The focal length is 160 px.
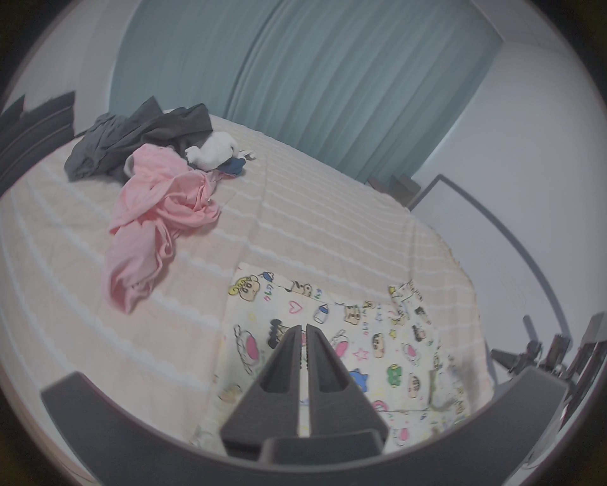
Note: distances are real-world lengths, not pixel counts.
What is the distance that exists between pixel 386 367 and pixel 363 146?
150.6 centimetres

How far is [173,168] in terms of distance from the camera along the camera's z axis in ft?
0.700

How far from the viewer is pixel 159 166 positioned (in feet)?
0.654

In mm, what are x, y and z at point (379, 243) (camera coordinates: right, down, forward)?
(283, 3, 577)

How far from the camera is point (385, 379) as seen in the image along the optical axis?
22.1 centimetres

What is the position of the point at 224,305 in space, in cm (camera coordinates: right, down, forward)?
(-11.2, 8.8, 21.1)

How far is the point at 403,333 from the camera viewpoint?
32.1cm

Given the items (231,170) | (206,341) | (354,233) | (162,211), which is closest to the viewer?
(206,341)

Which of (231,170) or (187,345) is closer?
(187,345)

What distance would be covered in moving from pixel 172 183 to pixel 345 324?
1.219 feet

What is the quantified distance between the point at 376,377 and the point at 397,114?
165.1cm

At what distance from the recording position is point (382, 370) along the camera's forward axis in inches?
9.14

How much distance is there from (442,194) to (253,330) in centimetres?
148.6

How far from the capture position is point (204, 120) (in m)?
0.278

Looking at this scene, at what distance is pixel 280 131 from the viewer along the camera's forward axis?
46.24 inches

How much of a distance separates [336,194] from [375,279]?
45.3cm

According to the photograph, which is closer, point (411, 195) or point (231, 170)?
point (231, 170)

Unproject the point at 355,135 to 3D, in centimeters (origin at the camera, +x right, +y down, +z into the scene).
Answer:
(43.5, -89.1, 118.0)

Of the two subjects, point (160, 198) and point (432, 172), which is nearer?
point (160, 198)

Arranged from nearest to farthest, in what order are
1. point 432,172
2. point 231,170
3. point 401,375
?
1. point 401,375
2. point 231,170
3. point 432,172

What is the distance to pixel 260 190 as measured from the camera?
455mm

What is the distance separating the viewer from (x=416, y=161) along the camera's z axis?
1.303 m

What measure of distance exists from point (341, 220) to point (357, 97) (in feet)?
3.769
